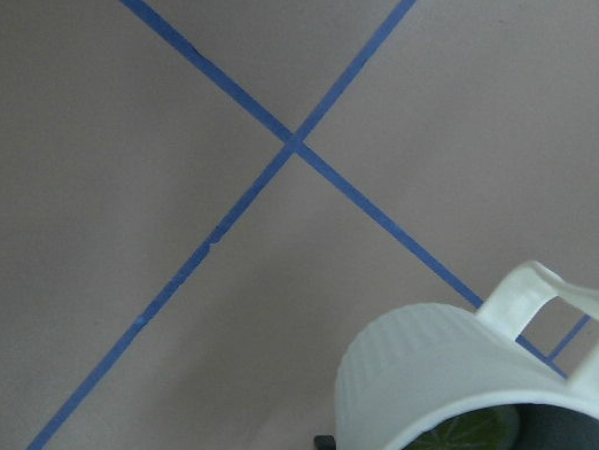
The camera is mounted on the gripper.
Between pixel x=402, y=43 and pixel x=454, y=431, the greater distance from the camera belongs to pixel x=402, y=43.
Between pixel x=1, y=160 and pixel x=305, y=191, the greater distance from the camera belongs to pixel x=305, y=191.
Between pixel x=332, y=304 and pixel x=68, y=158, the greater distance from the camera belongs to pixel x=332, y=304.
